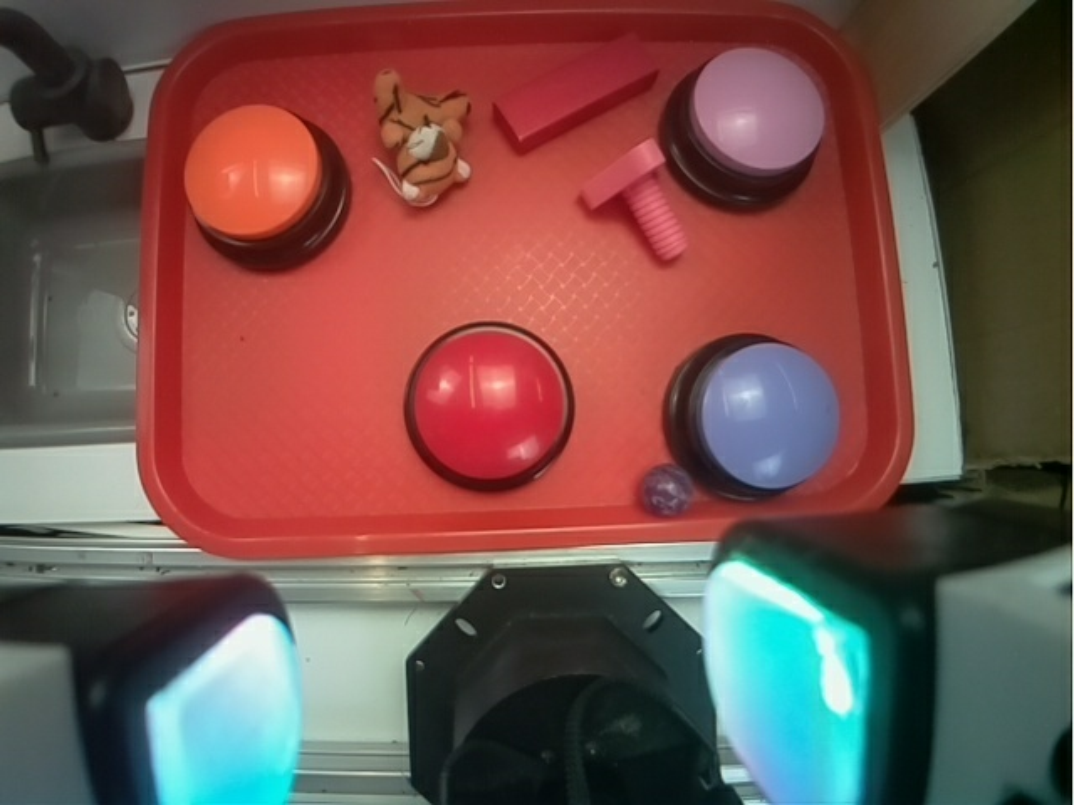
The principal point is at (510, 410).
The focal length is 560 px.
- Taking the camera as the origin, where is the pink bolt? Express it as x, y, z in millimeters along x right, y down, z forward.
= (69, -112, 288)
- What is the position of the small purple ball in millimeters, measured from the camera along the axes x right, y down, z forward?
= (81, 41, 286)
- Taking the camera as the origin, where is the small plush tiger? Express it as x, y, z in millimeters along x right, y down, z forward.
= (-44, -135, 270)
